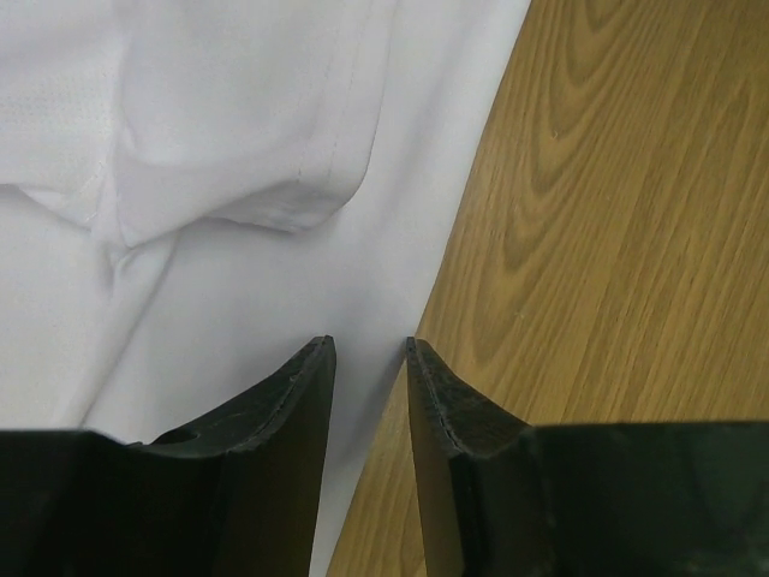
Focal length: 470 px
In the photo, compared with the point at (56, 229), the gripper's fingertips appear lower.
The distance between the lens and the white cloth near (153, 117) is 11.2 cm.
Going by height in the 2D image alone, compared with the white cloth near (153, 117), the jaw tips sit lower.
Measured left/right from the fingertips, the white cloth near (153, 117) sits 5.1 cm left.
